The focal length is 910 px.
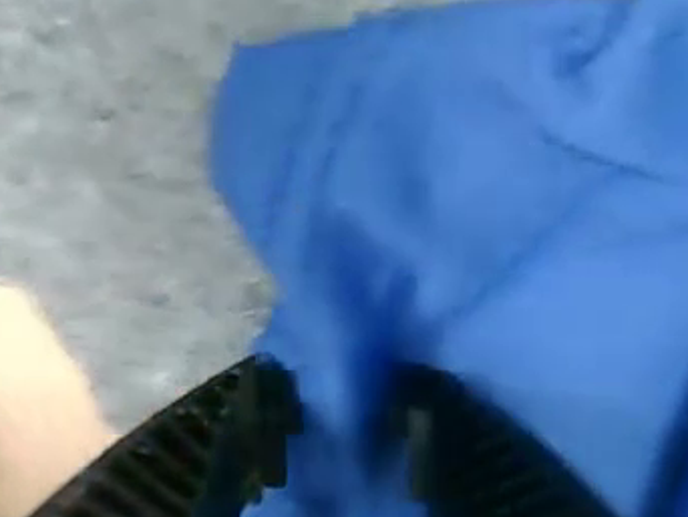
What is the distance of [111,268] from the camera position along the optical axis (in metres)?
0.13

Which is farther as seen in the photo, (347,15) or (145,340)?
(145,340)

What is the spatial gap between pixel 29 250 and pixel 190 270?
0.02 meters

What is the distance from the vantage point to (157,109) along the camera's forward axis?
4.41 inches

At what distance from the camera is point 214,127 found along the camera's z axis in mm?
111

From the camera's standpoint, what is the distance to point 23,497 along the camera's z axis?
0.16 meters

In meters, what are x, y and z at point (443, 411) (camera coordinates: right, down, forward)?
(0.013, 0.019, 0.116)

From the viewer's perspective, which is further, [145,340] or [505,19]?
[145,340]

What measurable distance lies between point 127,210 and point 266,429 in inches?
1.36

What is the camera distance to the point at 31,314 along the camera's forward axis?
0.14m

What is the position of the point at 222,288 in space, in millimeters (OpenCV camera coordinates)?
(-17, 4, 126)

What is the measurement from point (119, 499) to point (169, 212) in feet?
0.13

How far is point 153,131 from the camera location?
0.373 feet

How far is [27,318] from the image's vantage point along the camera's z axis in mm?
136

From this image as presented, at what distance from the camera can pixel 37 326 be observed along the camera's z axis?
0.448 feet

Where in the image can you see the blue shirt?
(570,194)

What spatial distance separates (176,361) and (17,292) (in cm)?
2.5
